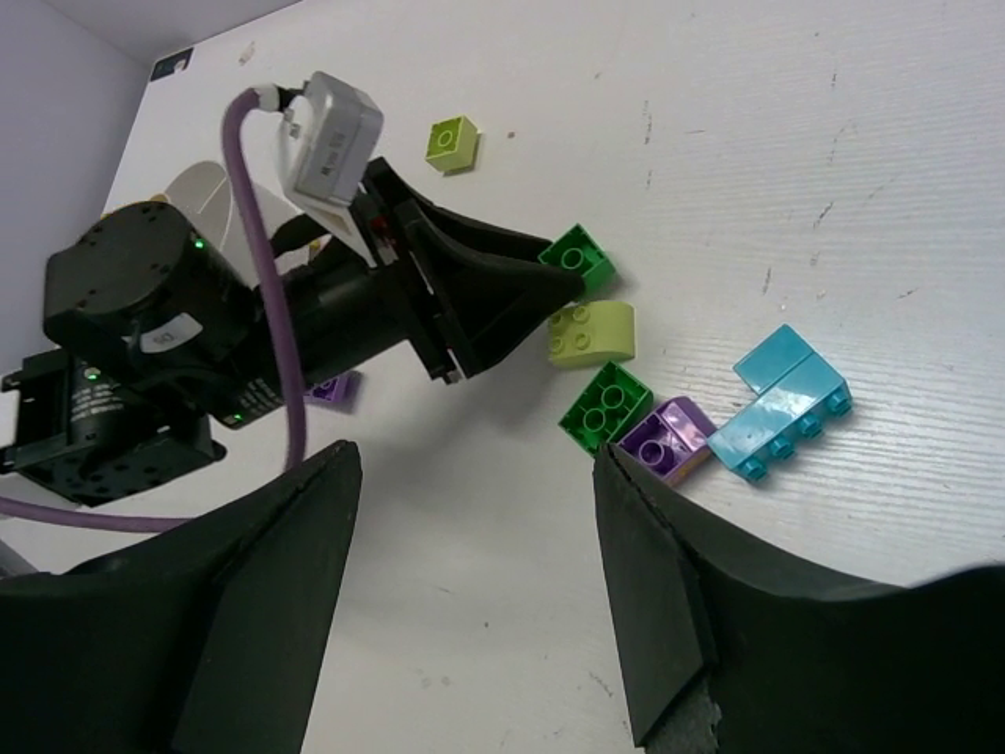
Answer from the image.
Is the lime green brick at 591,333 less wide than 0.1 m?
Yes

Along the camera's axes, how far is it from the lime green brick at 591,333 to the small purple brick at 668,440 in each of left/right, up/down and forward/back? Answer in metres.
right: 0.035 / down: 0.058 / back: 0.035

